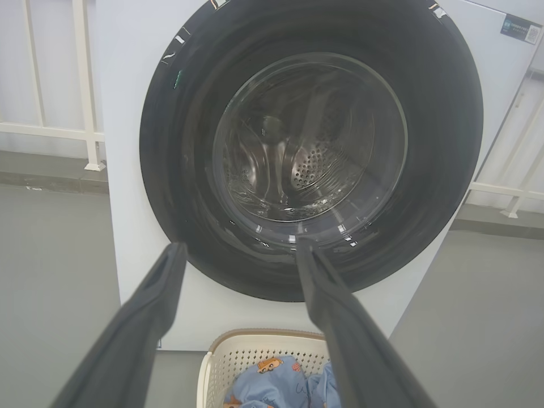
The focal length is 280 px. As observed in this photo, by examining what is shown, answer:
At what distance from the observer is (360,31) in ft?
1.05

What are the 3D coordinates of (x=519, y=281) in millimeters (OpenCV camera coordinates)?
(911, 287, 1076)

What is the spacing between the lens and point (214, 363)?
470 millimetres

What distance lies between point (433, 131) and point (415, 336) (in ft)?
1.95

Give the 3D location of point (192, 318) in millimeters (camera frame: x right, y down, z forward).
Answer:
(-151, 219, 526)

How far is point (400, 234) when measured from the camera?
45.8 centimetres

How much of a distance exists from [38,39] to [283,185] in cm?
102.8

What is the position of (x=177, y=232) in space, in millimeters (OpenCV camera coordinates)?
(-137, 42, 397)

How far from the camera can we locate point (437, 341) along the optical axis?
75.0 cm

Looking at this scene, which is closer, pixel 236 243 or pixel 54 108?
pixel 236 243

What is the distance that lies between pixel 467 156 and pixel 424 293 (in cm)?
67.0

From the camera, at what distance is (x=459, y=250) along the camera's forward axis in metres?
1.23

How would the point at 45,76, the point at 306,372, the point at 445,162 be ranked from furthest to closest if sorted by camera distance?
the point at 45,76 > the point at 306,372 > the point at 445,162

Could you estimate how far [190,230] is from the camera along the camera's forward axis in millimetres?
403

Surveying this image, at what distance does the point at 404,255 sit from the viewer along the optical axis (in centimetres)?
46.7

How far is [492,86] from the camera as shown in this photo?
15.84 inches

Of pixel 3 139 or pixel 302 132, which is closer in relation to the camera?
pixel 302 132

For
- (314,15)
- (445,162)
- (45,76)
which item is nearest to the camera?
(314,15)

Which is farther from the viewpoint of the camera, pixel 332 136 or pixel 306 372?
pixel 306 372

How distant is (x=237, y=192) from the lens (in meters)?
0.45

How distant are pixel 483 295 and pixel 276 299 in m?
0.86

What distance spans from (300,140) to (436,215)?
0.23 meters

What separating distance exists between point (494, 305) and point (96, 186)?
145.4cm
